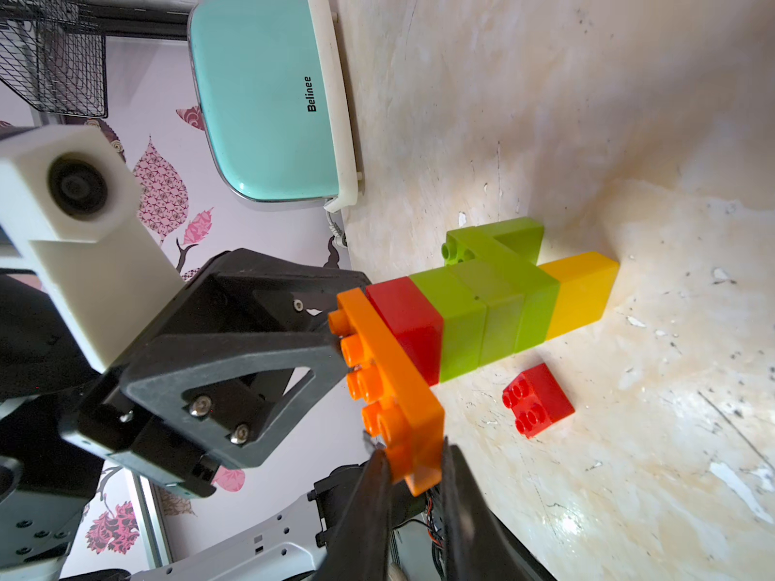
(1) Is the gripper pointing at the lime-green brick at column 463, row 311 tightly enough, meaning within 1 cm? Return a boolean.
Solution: false
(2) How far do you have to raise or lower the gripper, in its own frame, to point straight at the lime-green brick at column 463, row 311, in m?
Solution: up: 0.022 m
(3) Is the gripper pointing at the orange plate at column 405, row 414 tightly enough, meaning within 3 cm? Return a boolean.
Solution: true
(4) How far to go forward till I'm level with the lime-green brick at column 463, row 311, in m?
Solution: 0.044 m
